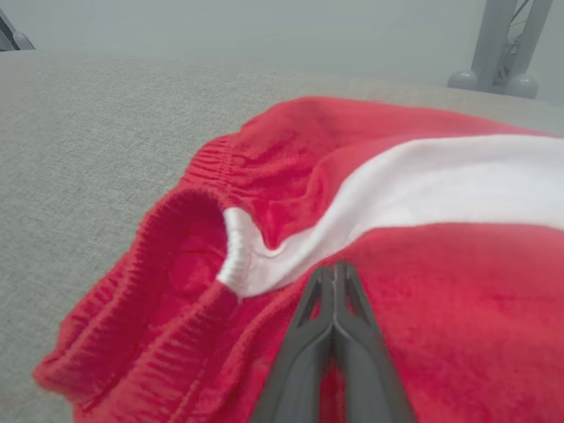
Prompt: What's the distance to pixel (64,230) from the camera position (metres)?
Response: about 0.172 metres

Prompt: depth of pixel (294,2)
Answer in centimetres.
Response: about 47.3 centimetres

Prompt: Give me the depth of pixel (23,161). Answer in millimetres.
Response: about 223 millimetres

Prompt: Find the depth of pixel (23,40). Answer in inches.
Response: about 31.7 inches

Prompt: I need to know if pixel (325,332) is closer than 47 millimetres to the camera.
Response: no

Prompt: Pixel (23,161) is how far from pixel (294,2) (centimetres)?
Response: about 40.0 centimetres

